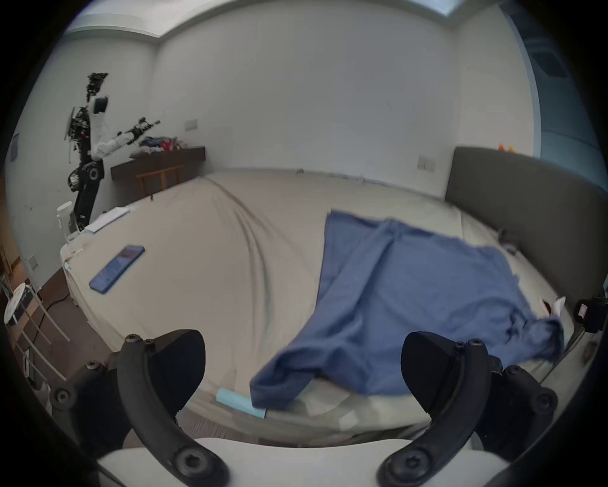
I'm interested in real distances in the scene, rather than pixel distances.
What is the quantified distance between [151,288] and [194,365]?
0.903 ft

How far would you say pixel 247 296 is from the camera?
0.837 feet

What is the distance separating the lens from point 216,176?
1101mm

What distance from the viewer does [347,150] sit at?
1.28 metres

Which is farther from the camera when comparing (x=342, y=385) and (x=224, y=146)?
(x=224, y=146)

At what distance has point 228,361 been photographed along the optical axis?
6.40 inches

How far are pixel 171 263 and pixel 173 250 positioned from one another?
0.171 feet

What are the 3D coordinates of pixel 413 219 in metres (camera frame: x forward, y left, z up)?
(0.618, -0.427, 0.097)

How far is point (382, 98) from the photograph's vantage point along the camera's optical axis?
3.331 feet

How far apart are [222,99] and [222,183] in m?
1.03

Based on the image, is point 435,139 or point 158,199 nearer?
point 158,199

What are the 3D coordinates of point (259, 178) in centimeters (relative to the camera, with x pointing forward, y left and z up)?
(105.1, 27.6, 41.3)

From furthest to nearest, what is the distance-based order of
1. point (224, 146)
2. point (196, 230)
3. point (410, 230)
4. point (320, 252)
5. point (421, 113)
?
point (224, 146), point (421, 113), point (410, 230), point (196, 230), point (320, 252)

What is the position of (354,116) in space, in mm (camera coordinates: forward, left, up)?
(1133, -387, 992)

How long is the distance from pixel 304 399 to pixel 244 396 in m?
0.06

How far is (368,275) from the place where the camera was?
1.002 feet

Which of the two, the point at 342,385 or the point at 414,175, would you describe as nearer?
the point at 342,385

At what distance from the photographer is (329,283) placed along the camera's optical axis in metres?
0.29

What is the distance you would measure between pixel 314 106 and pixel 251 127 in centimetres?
55.0

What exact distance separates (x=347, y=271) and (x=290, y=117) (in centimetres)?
139.9

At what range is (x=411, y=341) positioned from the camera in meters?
0.07

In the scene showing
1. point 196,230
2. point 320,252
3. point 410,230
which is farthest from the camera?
point 410,230

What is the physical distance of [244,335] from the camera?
197 mm
